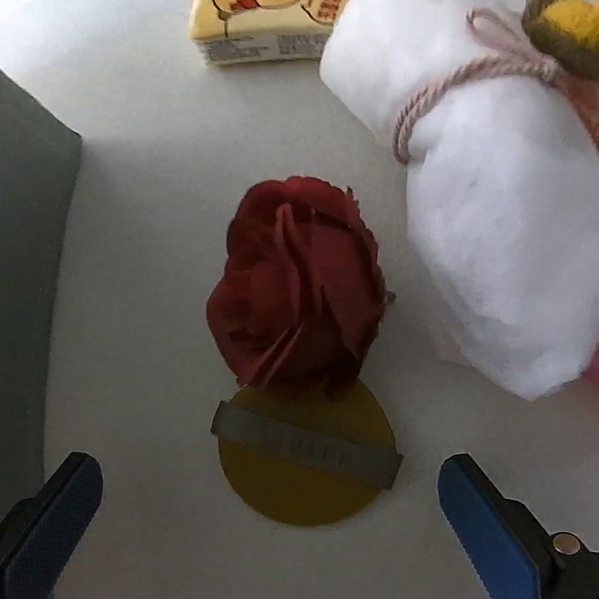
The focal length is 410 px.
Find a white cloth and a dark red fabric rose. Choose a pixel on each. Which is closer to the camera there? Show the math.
White cloth: at (513, 219), depth ~ 6.2 cm
Dark red fabric rose: at (296, 306), depth ~ 8.3 cm
Comparison: 6.2 < 8.3
Closer to the camera: white cloth
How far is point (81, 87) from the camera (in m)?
0.14
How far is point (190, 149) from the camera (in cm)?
13.0
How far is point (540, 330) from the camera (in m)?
0.06
